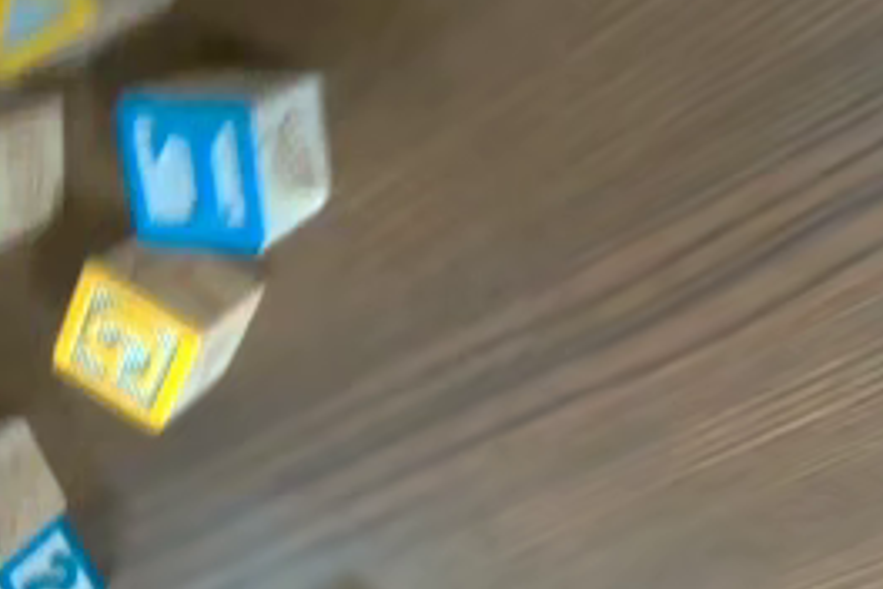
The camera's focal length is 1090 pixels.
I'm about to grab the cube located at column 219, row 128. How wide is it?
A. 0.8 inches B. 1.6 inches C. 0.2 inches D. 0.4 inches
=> B.
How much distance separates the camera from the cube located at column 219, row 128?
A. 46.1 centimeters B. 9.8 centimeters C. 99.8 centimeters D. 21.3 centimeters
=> D.
